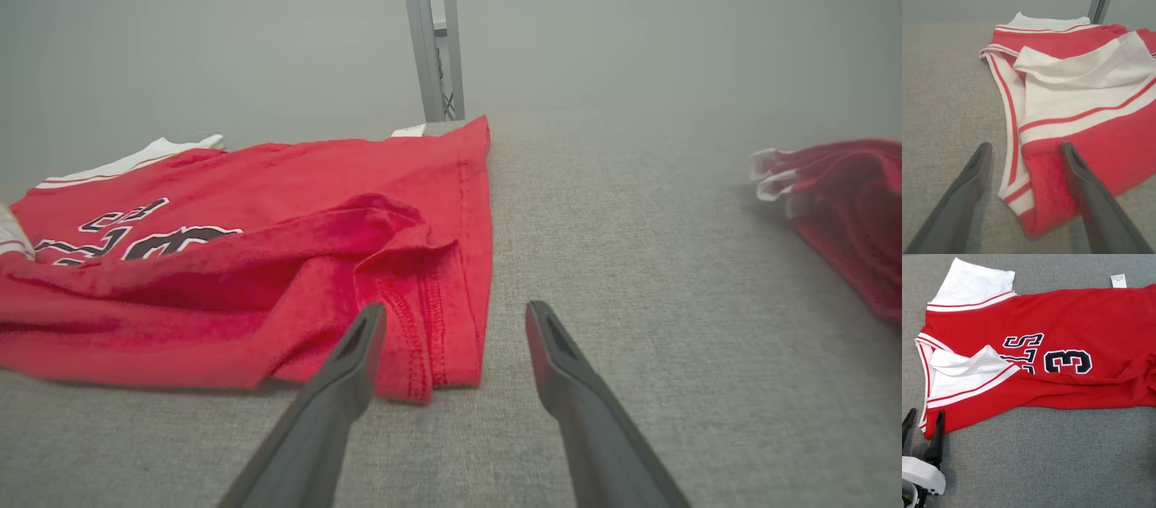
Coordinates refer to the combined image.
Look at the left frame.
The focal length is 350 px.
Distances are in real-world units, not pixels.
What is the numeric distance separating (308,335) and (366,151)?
0.183 metres

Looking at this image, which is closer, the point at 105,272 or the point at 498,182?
the point at 105,272

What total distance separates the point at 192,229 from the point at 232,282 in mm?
93

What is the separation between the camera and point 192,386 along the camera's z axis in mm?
133

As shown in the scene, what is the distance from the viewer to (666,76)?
55.0 cm

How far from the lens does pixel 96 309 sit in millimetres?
146

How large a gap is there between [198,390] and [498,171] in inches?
8.12

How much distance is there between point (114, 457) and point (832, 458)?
0.796 feet

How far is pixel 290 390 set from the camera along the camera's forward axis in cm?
13.4

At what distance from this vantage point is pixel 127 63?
55.7 centimetres

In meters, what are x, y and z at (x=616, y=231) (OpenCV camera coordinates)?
(0.086, -0.025, 0.180)

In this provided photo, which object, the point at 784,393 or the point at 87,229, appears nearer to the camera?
the point at 784,393

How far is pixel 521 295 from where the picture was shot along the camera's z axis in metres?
0.155

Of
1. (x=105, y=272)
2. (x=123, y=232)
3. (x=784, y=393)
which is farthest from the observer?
(x=123, y=232)

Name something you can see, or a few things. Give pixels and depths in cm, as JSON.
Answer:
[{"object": "metal post", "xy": [433, 56], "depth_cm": 55.5}]

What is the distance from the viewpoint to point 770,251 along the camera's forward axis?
162mm

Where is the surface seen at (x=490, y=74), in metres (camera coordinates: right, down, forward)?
(0.065, -0.338, 0.568)

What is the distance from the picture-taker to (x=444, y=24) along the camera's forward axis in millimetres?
528
